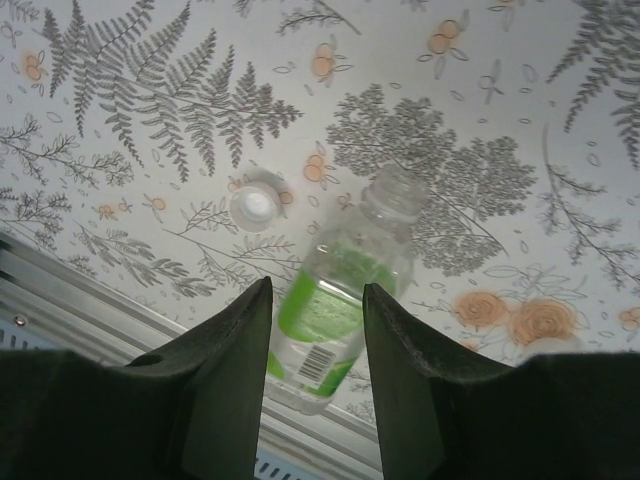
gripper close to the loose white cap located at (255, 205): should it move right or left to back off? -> Right.
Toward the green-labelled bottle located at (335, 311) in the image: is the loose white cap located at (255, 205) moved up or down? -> Down.
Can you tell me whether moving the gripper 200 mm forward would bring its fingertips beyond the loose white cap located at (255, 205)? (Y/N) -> Y.
